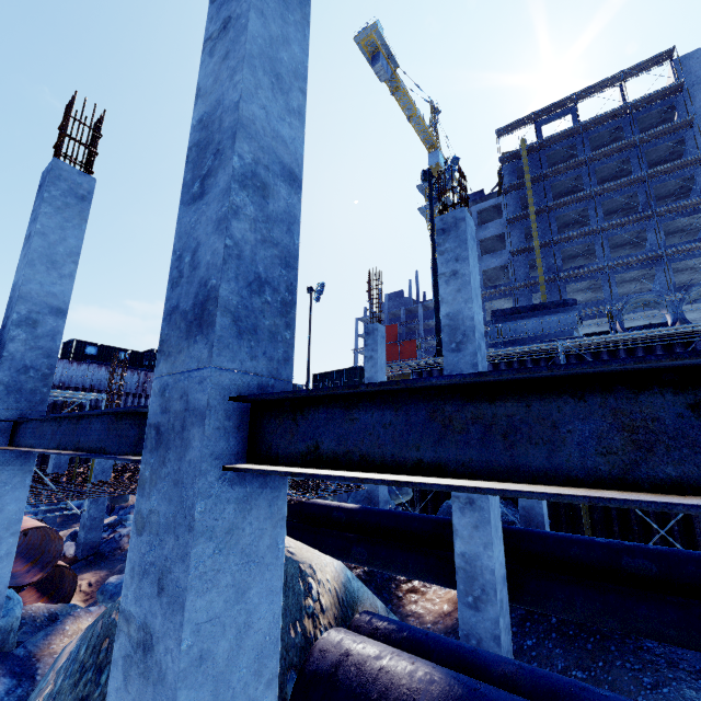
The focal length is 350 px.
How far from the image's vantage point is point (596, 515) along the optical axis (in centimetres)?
1198

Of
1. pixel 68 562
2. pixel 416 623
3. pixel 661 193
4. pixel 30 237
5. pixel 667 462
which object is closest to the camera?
pixel 667 462

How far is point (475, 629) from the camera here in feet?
17.1

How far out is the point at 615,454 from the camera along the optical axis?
1.02 metres

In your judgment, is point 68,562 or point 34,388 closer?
point 34,388

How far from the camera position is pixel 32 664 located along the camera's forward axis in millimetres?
5762

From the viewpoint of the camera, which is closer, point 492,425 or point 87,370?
point 492,425

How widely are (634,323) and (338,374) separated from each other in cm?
3099

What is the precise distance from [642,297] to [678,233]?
31.7 m

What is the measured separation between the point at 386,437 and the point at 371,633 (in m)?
3.50

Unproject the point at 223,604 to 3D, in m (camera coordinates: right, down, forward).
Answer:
(-0.62, 1.24, 1.72)

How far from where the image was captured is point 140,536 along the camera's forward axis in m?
1.90

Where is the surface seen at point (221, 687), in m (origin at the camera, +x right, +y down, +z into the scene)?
(-0.61, 1.59, 1.66)

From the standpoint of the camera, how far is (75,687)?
3758 millimetres

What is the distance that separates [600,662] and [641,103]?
47.2 metres

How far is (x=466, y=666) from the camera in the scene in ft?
10.5

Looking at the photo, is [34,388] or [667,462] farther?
[34,388]

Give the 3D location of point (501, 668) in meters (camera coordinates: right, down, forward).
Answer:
(1.34, 2.84, 3.12)

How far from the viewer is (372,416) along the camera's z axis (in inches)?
60.0

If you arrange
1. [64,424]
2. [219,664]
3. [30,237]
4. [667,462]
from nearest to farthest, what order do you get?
[667,462] → [219,664] → [64,424] → [30,237]

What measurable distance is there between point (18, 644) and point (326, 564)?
22.1ft

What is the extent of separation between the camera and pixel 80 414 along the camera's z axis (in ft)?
10.3

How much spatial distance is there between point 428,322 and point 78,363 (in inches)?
2265
